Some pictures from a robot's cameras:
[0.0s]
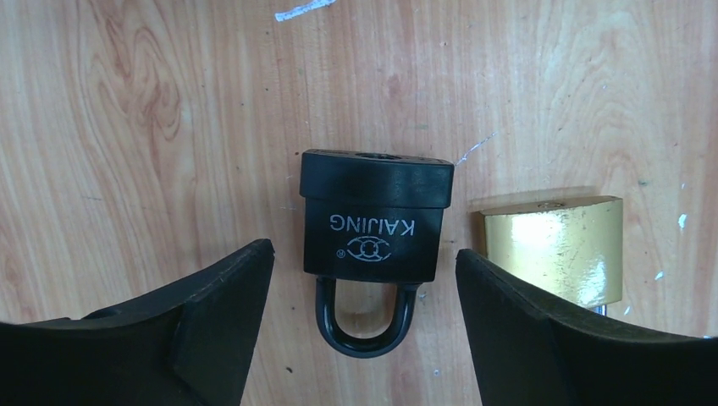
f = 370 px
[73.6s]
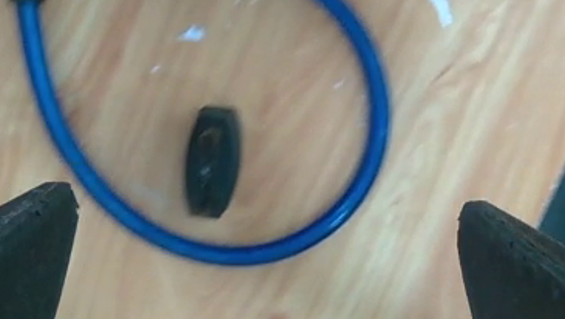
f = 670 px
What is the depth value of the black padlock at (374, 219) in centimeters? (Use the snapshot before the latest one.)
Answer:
approx. 13.5 centimeters
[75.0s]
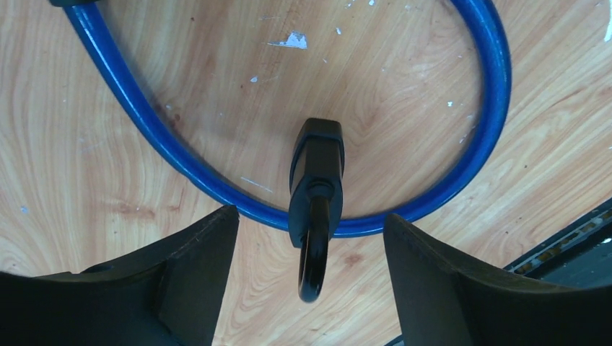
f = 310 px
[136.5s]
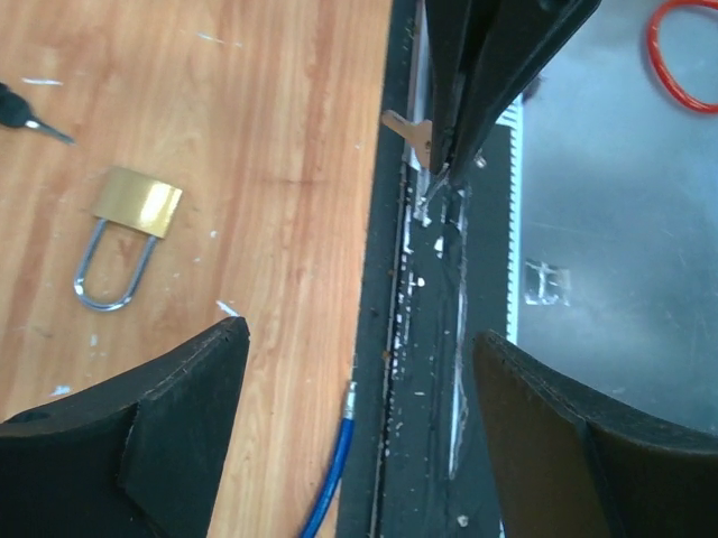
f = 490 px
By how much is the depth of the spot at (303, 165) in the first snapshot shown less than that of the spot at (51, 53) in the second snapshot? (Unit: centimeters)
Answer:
23.4 centimeters
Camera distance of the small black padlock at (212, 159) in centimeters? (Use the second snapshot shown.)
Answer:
approx. 31.9 centimeters
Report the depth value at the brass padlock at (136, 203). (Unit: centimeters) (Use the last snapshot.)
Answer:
approx. 39.0 centimeters
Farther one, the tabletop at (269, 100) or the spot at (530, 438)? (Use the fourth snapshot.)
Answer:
the tabletop at (269, 100)
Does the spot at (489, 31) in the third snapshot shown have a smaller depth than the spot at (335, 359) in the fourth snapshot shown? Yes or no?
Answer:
yes
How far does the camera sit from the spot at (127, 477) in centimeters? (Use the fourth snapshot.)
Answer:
approx. 7.3 centimeters
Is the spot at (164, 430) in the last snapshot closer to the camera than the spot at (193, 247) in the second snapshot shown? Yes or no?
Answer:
yes
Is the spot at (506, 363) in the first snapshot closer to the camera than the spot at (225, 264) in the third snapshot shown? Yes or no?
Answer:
yes
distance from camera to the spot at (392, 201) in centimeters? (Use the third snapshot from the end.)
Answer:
approx. 38.6 centimeters
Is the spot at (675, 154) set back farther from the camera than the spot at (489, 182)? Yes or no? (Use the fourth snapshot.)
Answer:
yes
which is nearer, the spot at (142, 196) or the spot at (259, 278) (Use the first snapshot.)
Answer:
the spot at (259, 278)
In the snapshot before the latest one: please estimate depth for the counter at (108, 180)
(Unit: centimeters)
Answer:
approx. 20.4 centimeters
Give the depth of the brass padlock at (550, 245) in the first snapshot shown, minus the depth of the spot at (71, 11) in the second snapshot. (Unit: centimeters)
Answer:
-22.0 centimeters
